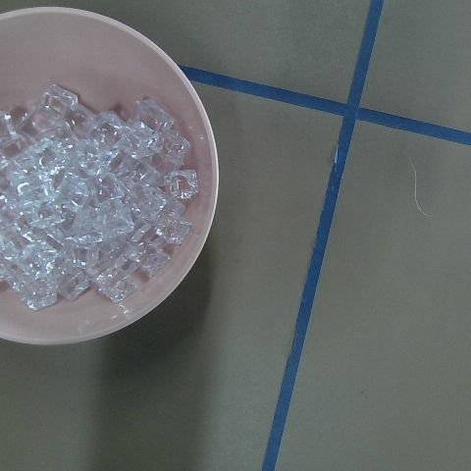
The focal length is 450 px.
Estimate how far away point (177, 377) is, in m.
0.367
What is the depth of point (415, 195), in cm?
37.0
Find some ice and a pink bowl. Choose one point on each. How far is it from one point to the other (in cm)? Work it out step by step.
Ice: at (77, 206), depth ≈ 31.5 cm
Pink bowl: at (26, 49), depth ≈ 29.5 cm
Difference in the image plane ≈ 10.4 cm
Depth difference = 31.5 - 29.5 = 2.0 cm
Distance = √(difference in the image plane² + depth difference²) = √(10.4² + 2.0²) = 10.6 cm
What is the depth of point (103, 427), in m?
0.365
